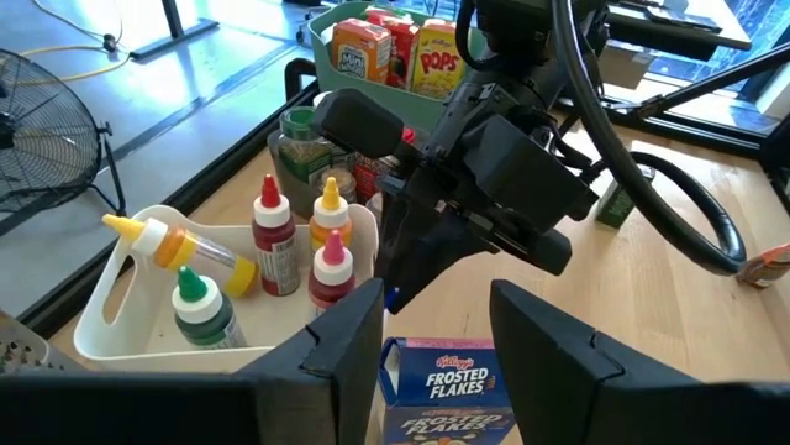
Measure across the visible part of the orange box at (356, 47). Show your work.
Physical span: about 8.2 cm
Opposite edges: (332, 42), (389, 56)
Apparent span = sqrt((389 - 332)^2 + (56 - 42)^2) = 59 px
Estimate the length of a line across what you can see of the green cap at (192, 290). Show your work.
Physical span: about 2.1 cm
Opposite edges: (178, 275), (201, 299)
Apparent span = sqrt((201 - 178)^2 + (299 - 275)^2) = 33 px
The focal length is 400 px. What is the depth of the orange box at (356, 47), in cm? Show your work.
Depth = focal length * physical span / apparent span = 400 * 8.2 / 59 = 55.6 cm
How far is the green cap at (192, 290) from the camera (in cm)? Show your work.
Depth = focal length * physical span / apparent span = 400 * 2.1 / 33 = 25.5 cm
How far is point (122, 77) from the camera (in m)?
2.251
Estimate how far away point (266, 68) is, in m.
2.540
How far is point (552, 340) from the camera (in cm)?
7.0
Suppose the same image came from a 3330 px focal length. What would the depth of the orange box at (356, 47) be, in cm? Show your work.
Depth = focal length * physical span / apparent span = 3330 * 8.2 / 59 = 462.8 cm
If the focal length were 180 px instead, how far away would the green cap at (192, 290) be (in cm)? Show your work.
Depth = focal length * physical span / apparent span = 180 * 2.1 / 33 = 11.5 cm
